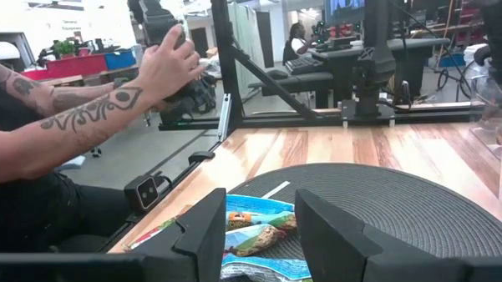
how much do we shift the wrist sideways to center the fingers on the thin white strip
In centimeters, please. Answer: Right 7.6 centimeters
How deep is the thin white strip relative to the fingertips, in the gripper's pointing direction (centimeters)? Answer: ~32.6 centimeters
